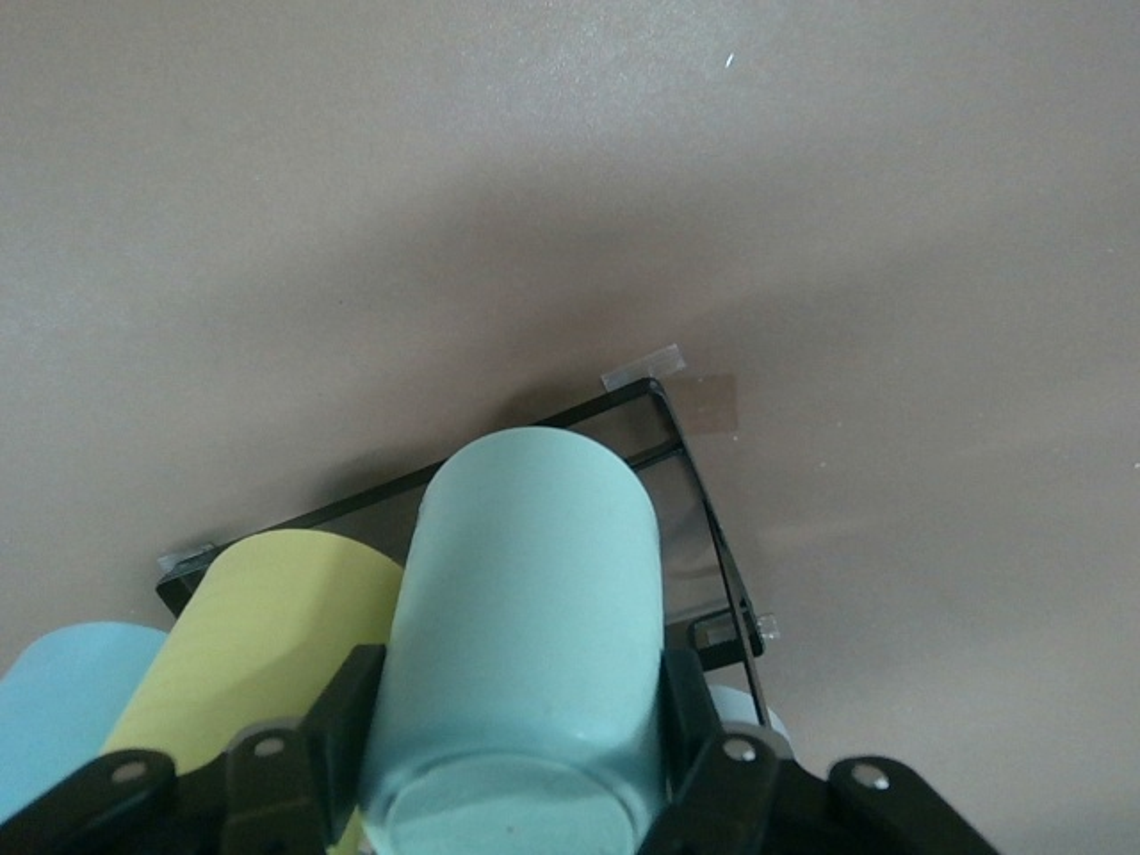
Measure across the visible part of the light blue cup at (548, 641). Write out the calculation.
True size: about 5.9 cm
Opposite edges: (390, 641), (661, 641)
Size in pixels = 661 - 390 = 271 px
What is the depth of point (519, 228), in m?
0.236
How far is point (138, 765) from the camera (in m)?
0.106
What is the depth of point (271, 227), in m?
0.238
